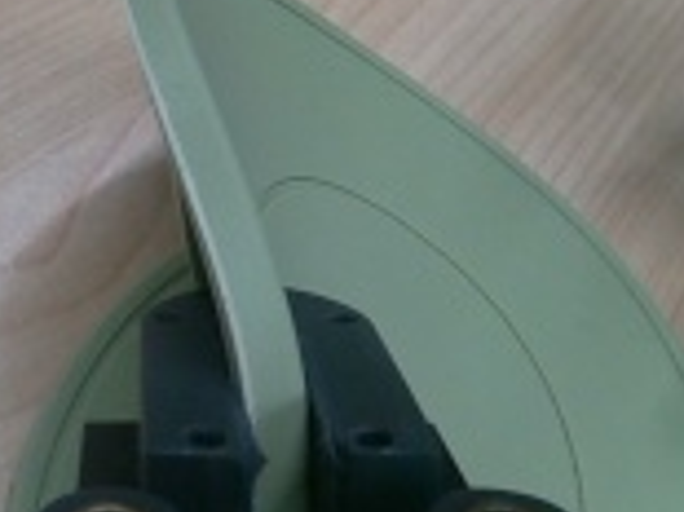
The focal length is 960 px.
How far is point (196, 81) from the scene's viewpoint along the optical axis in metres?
0.12

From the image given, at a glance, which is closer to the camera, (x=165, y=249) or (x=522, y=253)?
(x=165, y=249)

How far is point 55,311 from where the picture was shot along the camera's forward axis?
0.520 feet

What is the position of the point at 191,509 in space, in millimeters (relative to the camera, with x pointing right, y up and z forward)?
(-12, -21, 77)

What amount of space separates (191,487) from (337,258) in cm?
9.1

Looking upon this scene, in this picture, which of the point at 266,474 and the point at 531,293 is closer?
the point at 266,474

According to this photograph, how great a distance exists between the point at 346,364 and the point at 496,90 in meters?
0.16

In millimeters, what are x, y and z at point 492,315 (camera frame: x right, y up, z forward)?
(27, -11, 185)

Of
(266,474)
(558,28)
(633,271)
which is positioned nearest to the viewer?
(266,474)

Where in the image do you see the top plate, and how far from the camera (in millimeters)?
(443,320), 177 millimeters

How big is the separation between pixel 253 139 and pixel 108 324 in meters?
0.04

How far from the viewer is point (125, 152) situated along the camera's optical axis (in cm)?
18.2

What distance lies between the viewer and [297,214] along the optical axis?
0.534 ft

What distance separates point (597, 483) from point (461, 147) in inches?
2.68

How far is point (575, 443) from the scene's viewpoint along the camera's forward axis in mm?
184

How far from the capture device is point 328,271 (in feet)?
0.53

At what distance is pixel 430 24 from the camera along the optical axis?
0.24m

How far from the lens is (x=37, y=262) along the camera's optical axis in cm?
16.1
